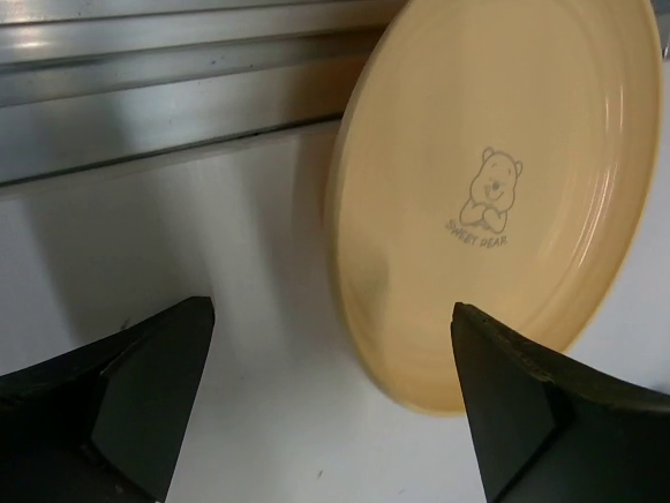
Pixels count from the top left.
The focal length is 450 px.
Camera distance of pixel (517, 166)? Reply in plain English. That's 8.5 inches.
Depth of pixel (194, 39) from the viewer? Reply in plain English. The camera is 5.4 inches from pixel (194, 39).
Give me the depth of pixel (12, 288). Reply in plain English. Roughly 4.8 inches.
distance camera pixel (174, 96)
Reply in plain English. It's roughly 5.4 inches from the lens.
Estimate the camera's range to pixel (294, 76). Reply in plain English. Estimated at 6.2 inches.
Quick check: how far is pixel (654, 378) from pixel (12, 288)? Reply in plain English. Somewhere around 19.6 inches.
Tell which is farther away: pixel (291, 124) or pixel (654, 378). Reply in plain English. Pixel (654, 378) is the more distant one.
